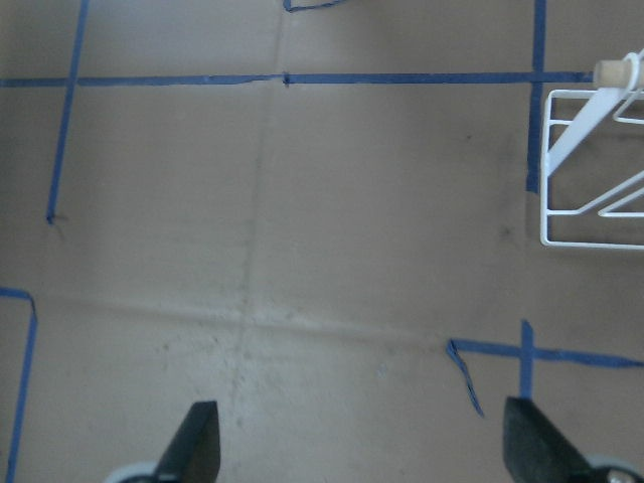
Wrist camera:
Looking through the camera, the spot at [515, 307] is about 39.6 cm away.
The distance separating the spot at [172, 202] and the spot at [161, 163] is roughly 4.5 cm.
The spot at [629, 261] appears at a camera distance of 38.1 cm.
Out of the spot at [161, 163] and the spot at [607, 442], the one further from the camera is the spot at [161, 163].
Relative to the camera, the spot at [505, 42] sits at a depth of 42.6 cm.
Measured from the camera, the spot at [417, 53] is 44.3 cm away.
